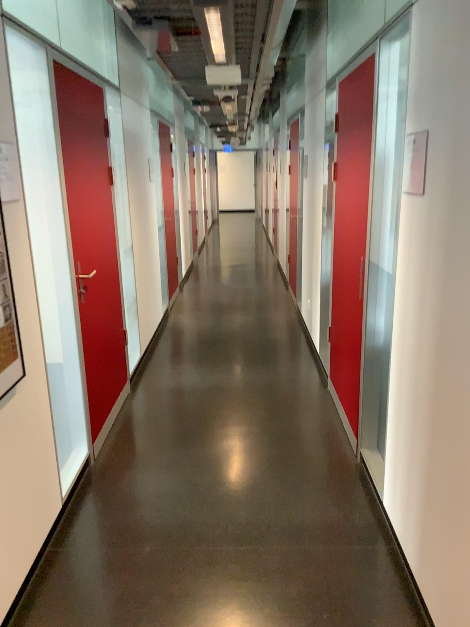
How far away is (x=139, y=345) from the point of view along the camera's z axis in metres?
4.43

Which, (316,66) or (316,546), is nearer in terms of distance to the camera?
(316,546)

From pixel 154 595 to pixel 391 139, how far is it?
7.20 ft

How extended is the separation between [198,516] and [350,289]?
1.50 meters

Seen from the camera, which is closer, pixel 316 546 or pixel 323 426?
pixel 316 546

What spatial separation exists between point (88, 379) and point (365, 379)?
154cm

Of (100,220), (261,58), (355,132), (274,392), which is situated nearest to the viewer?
(355,132)

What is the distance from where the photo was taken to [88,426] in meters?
2.92

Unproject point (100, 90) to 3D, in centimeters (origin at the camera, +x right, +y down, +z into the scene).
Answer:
(-83, -134, 322)

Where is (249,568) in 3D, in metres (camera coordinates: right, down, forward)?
(0.06, 1.07, 2.13)

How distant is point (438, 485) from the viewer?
168 cm

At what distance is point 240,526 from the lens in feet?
7.88

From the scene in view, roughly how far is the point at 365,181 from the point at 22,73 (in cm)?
170

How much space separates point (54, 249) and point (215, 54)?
134 centimetres

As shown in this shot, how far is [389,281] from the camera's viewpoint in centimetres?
245

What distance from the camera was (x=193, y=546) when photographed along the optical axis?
228 centimetres

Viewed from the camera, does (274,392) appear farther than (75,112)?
Yes

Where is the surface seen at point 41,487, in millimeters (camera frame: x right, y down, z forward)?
(-814, 765, 2199)

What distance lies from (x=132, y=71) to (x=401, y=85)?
2652 mm

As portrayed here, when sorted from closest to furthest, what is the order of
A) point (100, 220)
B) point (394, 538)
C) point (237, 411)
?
point (394, 538), point (100, 220), point (237, 411)

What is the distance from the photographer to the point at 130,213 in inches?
160

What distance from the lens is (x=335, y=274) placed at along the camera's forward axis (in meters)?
3.21

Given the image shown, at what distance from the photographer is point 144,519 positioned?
2457mm
